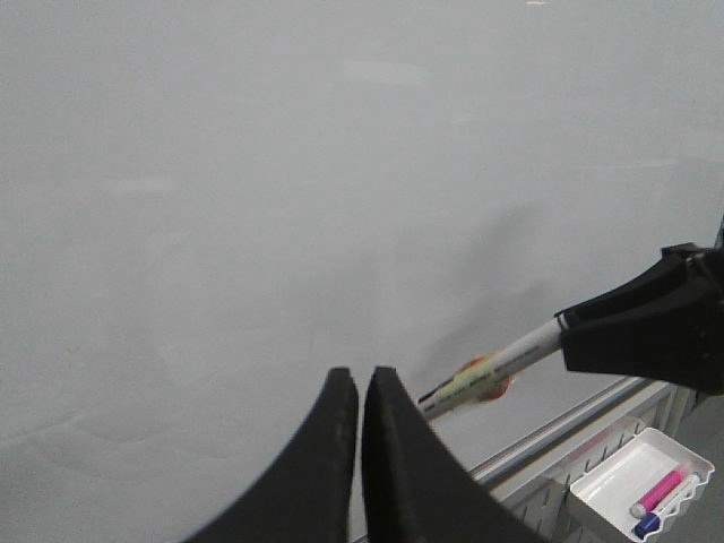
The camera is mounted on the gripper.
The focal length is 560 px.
1. Say which is nearer to the lens: the spot at 433,125 or the spot at 127,79.
The spot at 127,79.
2. Of the spot at 450,146 and the spot at 283,31, which is a longer way from the camera?
The spot at 450,146.
3. Depth reading at the spot at 458,417? I need it in centimetres. No need to be exact. Don't use digits.
Forty centimetres.
4. If I'm looking through this camera, how far away is the spot at 462,267? I need it in centimetres. No need to be exact. Don't use digits.
Thirty-five centimetres.
5. Tell me the distance from the viewpoint to the spot at 359,126. I need it in centimetres. No need to be exact. Don't use digits.
Twenty-six centimetres.
